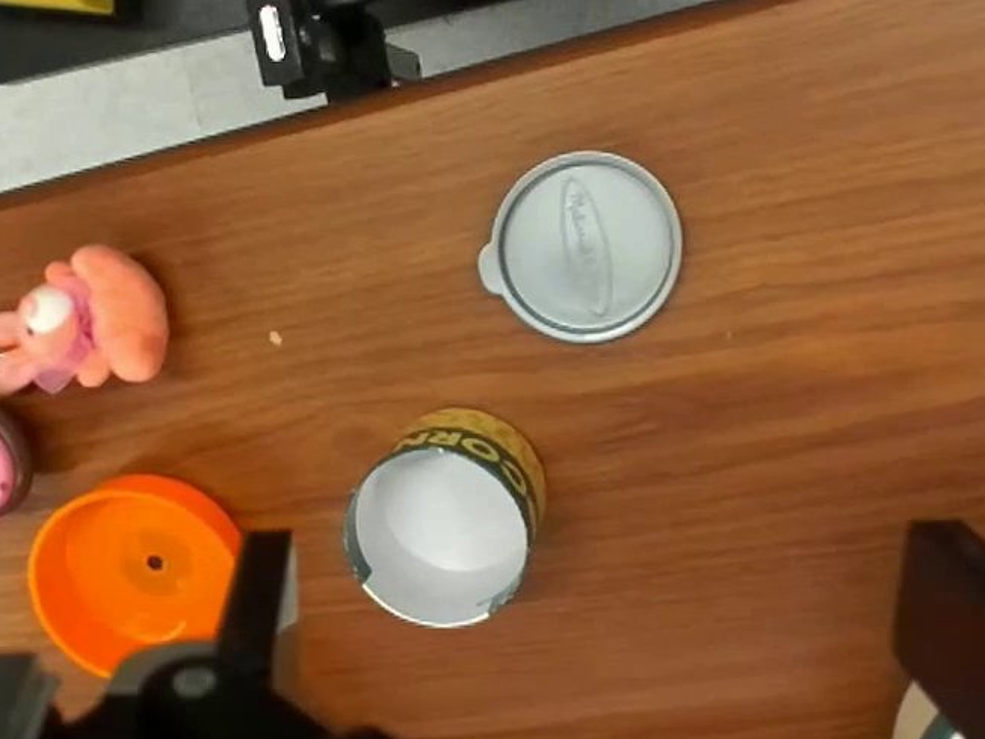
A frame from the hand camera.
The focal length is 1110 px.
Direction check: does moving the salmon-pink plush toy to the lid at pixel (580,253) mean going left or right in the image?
Right.
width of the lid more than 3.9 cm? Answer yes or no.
Yes.
